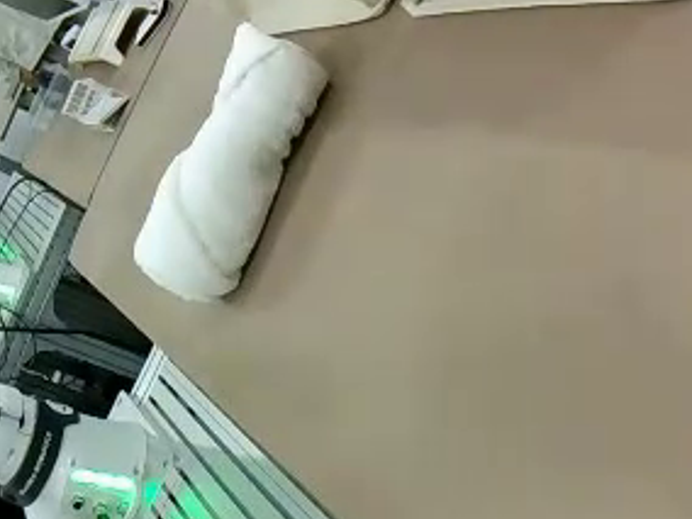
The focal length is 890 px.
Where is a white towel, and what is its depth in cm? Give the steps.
Pixel: (218, 191)
Endpoints: (173, 291), (284, 41)
Size in the image = sqrt((284 - 173)^2 + (291 - 41)^2) = 274 px
Physical size: about 20.7 cm
Distance from the camera = focal length * physical size / size in the image = 890 * 20.7 / 274 = 67.2 cm
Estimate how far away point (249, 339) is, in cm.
63.6
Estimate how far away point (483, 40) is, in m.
0.516
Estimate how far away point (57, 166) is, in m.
2.335
